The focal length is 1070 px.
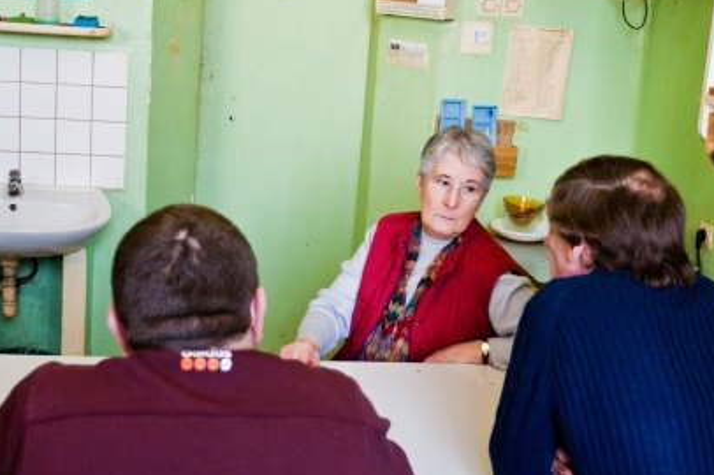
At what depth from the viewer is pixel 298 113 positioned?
4.40 meters

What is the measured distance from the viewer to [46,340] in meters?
3.92

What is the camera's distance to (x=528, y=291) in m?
2.74

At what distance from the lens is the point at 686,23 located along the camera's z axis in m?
3.81

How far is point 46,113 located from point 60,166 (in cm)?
19

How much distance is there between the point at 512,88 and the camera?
4192 mm

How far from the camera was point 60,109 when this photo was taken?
3.64 metres

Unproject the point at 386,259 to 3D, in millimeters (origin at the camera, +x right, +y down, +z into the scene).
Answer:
(78, 59, 2872)

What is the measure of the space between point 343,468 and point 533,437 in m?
0.55

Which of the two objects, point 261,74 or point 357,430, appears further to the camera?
point 261,74

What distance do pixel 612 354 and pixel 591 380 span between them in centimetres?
6

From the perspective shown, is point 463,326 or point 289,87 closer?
point 463,326

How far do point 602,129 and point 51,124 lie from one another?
82.9 inches

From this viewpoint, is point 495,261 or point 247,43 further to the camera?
point 247,43

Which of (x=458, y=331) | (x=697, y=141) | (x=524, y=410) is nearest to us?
(x=524, y=410)

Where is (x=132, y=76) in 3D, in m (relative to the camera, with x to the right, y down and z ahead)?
(-0.77, -0.56, 3.65)

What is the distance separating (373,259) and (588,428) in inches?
47.2

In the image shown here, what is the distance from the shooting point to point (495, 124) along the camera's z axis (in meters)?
4.19

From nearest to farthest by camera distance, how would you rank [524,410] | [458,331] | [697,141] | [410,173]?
[524,410], [458,331], [697,141], [410,173]

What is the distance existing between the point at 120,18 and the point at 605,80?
188 cm

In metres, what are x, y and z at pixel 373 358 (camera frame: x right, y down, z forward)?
(0.04, 0.32, 2.82)

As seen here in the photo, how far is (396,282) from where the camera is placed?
284cm

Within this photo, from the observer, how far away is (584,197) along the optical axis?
192cm
